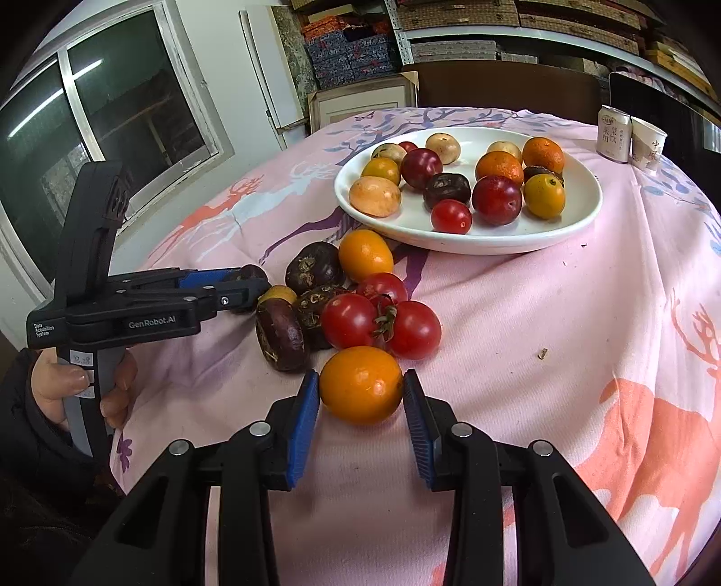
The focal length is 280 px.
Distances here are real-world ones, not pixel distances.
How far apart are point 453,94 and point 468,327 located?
1.257 metres

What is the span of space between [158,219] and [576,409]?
4.455ft

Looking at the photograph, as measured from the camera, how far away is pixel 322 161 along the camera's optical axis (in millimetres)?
397

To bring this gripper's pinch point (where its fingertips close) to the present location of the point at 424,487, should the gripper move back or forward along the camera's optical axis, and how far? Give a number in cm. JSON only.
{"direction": "back", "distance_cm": 3.6}

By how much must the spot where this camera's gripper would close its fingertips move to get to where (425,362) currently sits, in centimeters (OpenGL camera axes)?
(3.2, 0.8, -1.0)

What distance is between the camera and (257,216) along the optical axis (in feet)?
1.029

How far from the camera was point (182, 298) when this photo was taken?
12.4cm

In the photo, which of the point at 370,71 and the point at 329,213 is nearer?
the point at 329,213

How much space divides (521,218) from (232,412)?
0.250 m

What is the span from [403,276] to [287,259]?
0.354ft

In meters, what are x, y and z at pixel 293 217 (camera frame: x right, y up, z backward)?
(-0.076, 0.100, -0.289)

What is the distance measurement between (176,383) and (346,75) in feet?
5.459

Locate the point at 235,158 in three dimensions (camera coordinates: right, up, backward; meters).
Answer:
(-0.633, 0.743, -1.144)

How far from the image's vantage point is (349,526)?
88mm

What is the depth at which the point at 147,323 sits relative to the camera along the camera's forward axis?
0.361 feet

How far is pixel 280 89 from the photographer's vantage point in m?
1.132

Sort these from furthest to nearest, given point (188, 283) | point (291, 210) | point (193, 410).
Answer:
point (291, 210) > point (188, 283) > point (193, 410)

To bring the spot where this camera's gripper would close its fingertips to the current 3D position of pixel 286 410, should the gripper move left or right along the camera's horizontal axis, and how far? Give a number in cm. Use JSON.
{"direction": "left", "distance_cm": 2.8}

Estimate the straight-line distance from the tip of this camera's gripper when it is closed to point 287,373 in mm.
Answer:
52

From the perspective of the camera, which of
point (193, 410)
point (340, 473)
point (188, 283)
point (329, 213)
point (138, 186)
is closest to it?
point (340, 473)

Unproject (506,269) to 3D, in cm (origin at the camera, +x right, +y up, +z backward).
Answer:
(9.5, 2.5, -16.6)

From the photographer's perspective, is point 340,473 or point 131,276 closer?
point 340,473

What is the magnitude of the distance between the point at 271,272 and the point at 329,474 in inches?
6.91

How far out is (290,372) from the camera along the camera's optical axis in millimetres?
155

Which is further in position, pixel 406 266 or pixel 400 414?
pixel 406 266

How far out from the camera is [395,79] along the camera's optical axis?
95.6 cm

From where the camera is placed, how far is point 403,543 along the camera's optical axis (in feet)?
0.254
